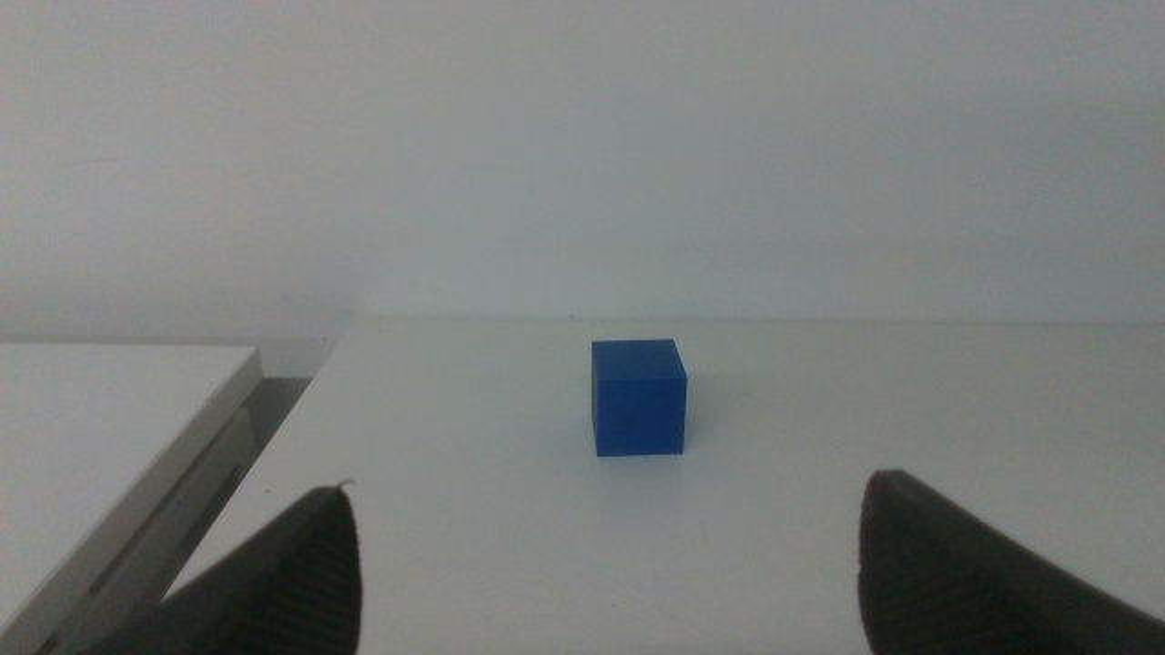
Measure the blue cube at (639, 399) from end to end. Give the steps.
True span ≈ 6.5 cm
Opposite edges: (639, 341), (639, 453)
Span in the image = 453 - 341 = 112 px
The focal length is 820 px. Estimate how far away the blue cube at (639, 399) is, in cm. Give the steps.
Distance = focal length × true span / span in the image = 820 × 6.5 / 112 = 47.6 cm
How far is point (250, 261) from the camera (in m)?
0.623
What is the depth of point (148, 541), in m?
0.456
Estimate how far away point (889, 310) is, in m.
0.630
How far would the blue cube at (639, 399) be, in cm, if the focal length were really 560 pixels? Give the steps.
Distance = focal length × true span / span in the image = 560 × 6.5 / 112 = 32.5 cm
